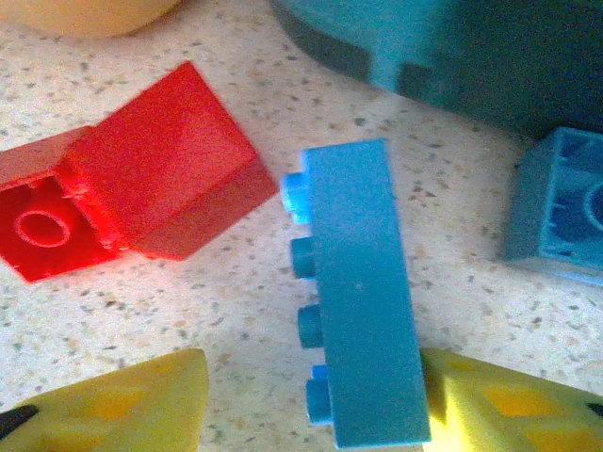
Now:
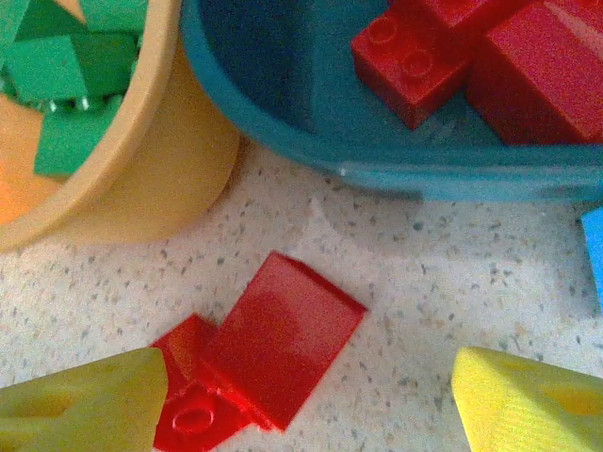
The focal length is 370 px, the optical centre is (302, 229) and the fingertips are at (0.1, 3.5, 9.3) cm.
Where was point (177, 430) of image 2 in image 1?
[20, 237]
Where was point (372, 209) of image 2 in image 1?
[320, 89]
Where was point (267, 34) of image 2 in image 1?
out of view
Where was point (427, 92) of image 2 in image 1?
out of view
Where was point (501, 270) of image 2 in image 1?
[424, 190]
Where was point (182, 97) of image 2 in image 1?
out of view
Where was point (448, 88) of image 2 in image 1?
out of view
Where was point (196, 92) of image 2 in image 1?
out of view
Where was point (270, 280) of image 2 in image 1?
[172, 91]
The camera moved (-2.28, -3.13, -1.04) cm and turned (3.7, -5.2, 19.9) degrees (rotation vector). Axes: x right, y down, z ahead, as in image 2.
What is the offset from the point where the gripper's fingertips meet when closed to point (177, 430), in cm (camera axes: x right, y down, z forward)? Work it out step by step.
Match in image 1: (20, 237)
Lens distortion: small
With the camera's turn undone = (20, 237) rotated by (-3.7, 5.2, -19.9) degrees = (89, 345)
Parallax in x = 89 - 177 = -88 px
Pixels from centre = 89 - 302 = -213 px
Depth = (focal length * move right - pixels from centre * move ahead) / parallax = (370 * (-2.28) - (-213) * (-1.04)) / (-88) = (-843.6 - 221.52) / (-88) = -1065.12 / (-88) = 12.1 cm
Right of the camera = (x - centre x) * depth / focal length = (177 - 302) * 12.1 / 370 = -4.1 cm
Down from the camera = (y - centre y) * depth / focal length = (430 - 229) * 12.1 / 370 = 6.6 cm
From the fingertips = (right, down, depth) - fingertips = (-4.1, 6.6, 12.1) - (0.1, 3.5, 9.3) = (-4.2, 3.1, 2.8) cm
Is that point where the fingertips would close? no
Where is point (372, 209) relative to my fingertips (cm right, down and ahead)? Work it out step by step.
Match in image 1: (320, 89)
Lens distortion: small
With the camera's turn undone = (320, 89) rotated by (-3.7, 5.2, -19.9) degrees = (309, 111)
Parallax in y = 111 - 209 = -98 px
Pixels from centre = 111 - 229 = -118 px
Depth = (focal length * move down - pixels from centre * move ahead) / parallax = (370 * (-3.13) - (-118) * (-1.04)) / (-98) = (-1158.1 - 122.72) / (-98) = -1280.82 / (-98) = 13.1 cm
Right of the camera = (x - centre x) * depth / focal length = (372 - 302) * 13.1 / 370 = 2.5 cm
Down from the camera = (y - centre y) * depth / focal length = (209 - 229) * 13.1 / 370 = -0.7 cm
From the fingertips = (right, down, depth) - fingertips = (2.5, -0.7, 13.1) - (0.1, 3.5, 9.3) = (2.4, -4.2, 3.8) cm
Is that point where the fingertips would close? no
